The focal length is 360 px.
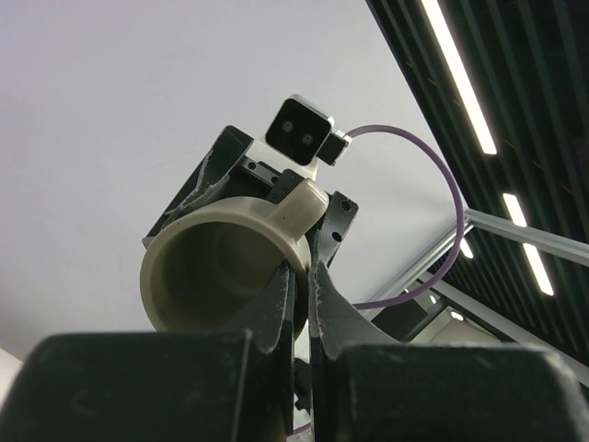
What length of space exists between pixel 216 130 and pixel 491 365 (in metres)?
0.702

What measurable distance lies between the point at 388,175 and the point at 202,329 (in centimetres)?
74.9

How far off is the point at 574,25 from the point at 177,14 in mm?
1773

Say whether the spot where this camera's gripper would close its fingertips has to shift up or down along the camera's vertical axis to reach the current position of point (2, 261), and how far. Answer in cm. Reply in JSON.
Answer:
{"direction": "down", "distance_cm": 5.1}

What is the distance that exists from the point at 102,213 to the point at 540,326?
4.419 metres

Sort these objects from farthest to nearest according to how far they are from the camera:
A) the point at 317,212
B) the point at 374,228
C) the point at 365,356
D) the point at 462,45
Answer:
the point at 462,45 > the point at 374,228 > the point at 317,212 > the point at 365,356

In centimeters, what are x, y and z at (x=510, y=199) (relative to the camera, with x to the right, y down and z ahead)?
(160.6, -16.9, 271.0)

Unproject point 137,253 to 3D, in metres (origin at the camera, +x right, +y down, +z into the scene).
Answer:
(-0.318, 0.063, 0.705)

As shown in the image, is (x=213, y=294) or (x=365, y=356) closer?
(x=365, y=356)

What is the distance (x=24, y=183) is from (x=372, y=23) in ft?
2.344

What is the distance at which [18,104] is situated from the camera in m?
0.576

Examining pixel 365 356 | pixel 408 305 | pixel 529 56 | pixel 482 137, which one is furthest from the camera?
pixel 482 137

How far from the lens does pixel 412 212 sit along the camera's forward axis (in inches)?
35.58

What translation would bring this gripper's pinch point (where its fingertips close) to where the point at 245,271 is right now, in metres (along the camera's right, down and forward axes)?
(-0.028, 0.006, 0.032)

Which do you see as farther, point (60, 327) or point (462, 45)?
point (462, 45)

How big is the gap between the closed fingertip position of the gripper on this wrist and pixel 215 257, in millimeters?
52

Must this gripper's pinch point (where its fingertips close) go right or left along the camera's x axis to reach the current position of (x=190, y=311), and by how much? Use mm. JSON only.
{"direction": "left", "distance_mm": 50}

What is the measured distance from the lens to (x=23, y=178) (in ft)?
1.987

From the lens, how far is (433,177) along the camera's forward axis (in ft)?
2.934

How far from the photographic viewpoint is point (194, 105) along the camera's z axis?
2.160 ft

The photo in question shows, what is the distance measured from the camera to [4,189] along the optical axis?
0.601m

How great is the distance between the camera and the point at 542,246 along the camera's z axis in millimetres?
779

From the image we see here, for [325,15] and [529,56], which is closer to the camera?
[325,15]

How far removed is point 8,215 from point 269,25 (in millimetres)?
570

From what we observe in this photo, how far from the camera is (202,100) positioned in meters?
0.661

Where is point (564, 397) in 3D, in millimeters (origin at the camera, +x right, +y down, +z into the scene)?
(22, 15, 30)

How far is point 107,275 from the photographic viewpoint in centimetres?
69.8
